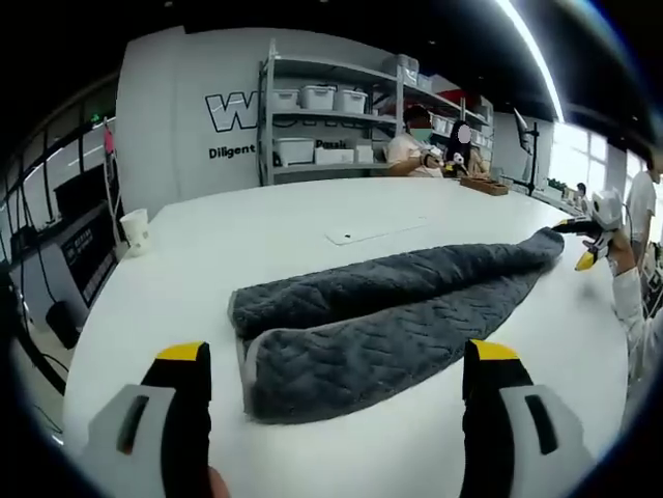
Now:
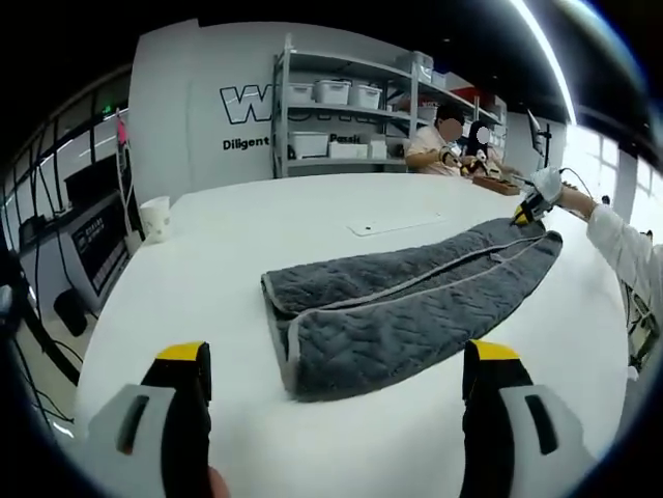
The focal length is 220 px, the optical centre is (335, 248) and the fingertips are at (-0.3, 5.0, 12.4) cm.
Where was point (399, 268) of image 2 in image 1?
[375, 280]
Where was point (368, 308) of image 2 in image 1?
[337, 326]
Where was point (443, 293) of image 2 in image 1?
[424, 305]
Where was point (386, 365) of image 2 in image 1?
[351, 391]
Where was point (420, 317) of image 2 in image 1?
[394, 335]
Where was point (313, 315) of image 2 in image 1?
[276, 334]
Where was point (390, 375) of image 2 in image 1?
[355, 400]
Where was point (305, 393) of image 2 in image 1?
[264, 416]
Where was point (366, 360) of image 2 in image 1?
[328, 385]
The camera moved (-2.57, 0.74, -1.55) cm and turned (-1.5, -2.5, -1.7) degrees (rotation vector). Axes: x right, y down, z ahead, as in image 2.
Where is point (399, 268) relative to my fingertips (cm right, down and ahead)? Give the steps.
In image 1: (375, 280)
Lens distortion: too large to triangulate
Depth by eye: about 28.4 cm
Right of the camera: about 8.6 cm
Down from the camera: about 2.6 cm
From the fingertips = (right, down, depth) - fingertips = (8.6, 2.6, 28.4) - (-0.3, 5.0, 12.4) = (8.9, -2.4, 16.0) cm
Between the fingers? no
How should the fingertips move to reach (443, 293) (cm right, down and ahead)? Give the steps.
In image 1: (424, 305)
Lens distortion: too large to triangulate
Depth by eye: about 24.2 cm
Right of the camera: about 13.4 cm
Down from the camera: about 5.5 cm
From the fingertips = (right, down, depth) - fingertips = (13.4, 5.5, 24.2) - (-0.3, 5.0, 12.4) = (13.7, 0.5, 11.8) cm
Between the fingers? no
